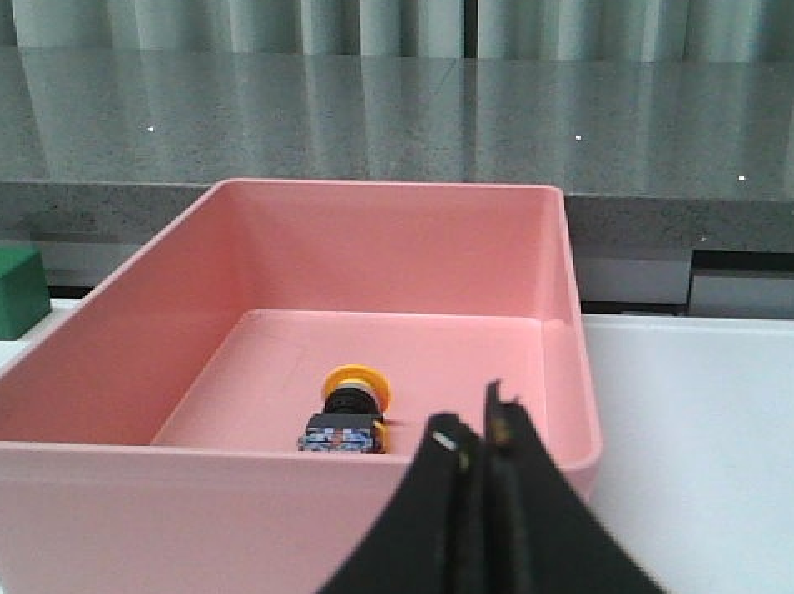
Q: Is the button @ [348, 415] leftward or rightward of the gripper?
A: left
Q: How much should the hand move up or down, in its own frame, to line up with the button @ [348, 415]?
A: down by 15.8 cm
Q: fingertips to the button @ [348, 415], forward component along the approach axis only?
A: approx. 26.7 cm
